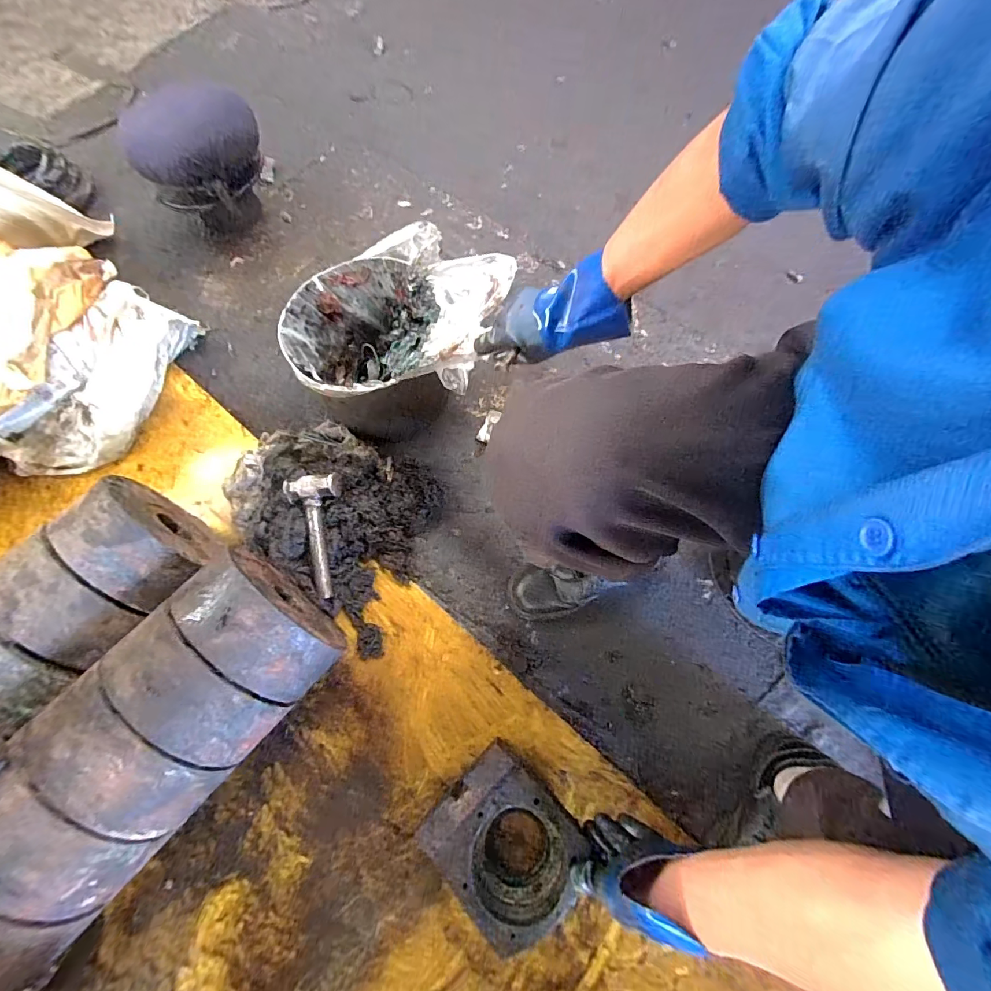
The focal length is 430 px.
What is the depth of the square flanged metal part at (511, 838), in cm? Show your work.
Edge pixels: (450, 790), (564, 919)
Actual size ≈ 21.5 cm
Size in pixels = sqrt((564 - 450)^2 + (919 - 790)^2) = 172 px
Distance = focal length * actual size / size in pixels = 430 * 21.5 / 172 = 53.8 cm
